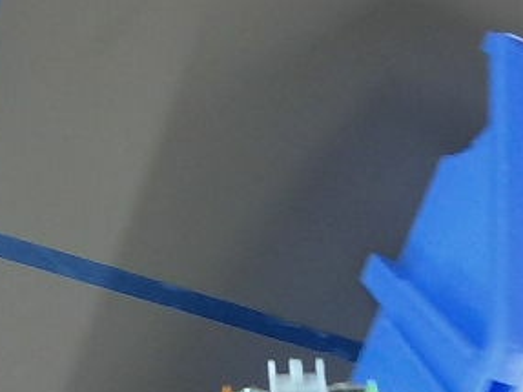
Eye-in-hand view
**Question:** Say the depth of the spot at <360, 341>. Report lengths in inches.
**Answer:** 15.1 inches

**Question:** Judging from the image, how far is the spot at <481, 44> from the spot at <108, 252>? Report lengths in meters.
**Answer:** 0.185 meters

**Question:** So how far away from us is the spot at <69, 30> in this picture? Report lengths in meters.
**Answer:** 0.343 meters

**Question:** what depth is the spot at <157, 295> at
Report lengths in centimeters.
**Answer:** 36.9 centimeters

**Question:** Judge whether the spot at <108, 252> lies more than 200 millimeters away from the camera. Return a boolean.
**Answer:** True

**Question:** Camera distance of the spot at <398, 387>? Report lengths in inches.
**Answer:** 12.4 inches

